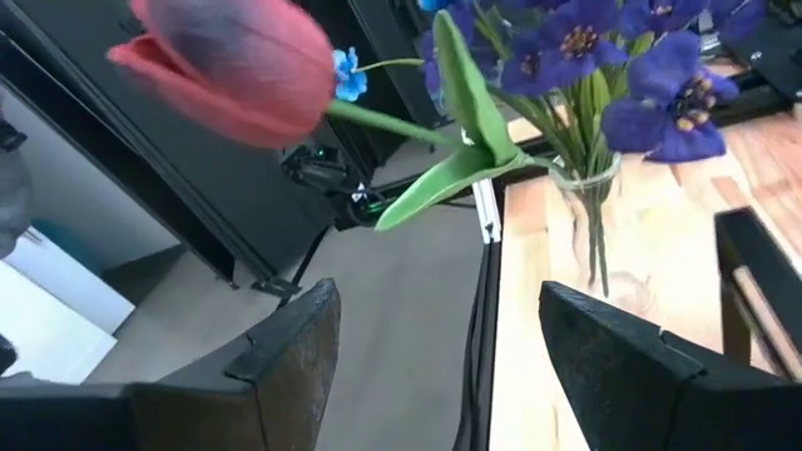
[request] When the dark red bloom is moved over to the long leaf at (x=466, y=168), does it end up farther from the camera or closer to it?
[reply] Farther
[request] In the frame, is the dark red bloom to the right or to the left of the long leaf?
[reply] Left
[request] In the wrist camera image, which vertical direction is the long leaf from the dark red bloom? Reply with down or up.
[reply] Down
